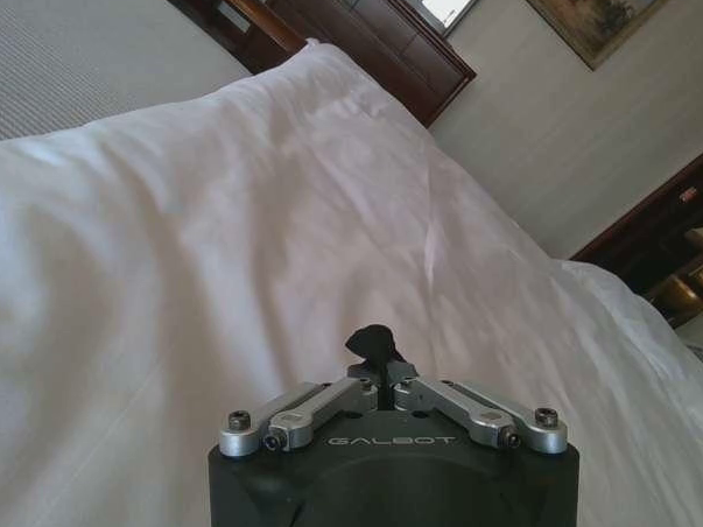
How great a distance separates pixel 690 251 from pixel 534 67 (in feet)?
5.514

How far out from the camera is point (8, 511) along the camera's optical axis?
0.407 ft

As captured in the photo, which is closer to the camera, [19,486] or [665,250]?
[19,486]

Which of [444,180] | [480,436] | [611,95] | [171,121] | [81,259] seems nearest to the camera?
[480,436]

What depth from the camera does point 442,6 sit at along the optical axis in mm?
2845

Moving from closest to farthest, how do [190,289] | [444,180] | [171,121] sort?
[190,289], [171,121], [444,180]

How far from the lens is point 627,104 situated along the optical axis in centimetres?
299.7

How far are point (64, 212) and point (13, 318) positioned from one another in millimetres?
70

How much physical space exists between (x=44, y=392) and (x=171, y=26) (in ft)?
3.671

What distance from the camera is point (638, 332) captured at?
1221 mm

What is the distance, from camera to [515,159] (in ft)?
10.586

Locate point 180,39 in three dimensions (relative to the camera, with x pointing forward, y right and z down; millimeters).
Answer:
(1024, -383, -501)

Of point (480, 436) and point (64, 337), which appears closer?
point (480, 436)

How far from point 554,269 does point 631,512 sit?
844mm

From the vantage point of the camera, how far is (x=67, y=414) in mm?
151

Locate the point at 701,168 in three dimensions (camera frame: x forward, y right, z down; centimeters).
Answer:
(301.7, 231.9, -63.1)

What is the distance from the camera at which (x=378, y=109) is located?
1020 millimetres

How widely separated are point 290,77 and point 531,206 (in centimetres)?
299.3

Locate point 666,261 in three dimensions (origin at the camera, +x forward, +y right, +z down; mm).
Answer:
(3245, 2246, -12)

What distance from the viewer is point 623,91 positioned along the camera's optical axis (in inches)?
116.81

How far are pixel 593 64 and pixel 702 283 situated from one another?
157.7cm

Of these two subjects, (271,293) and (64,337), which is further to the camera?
(271,293)

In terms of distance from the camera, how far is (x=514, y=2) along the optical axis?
111.01 inches
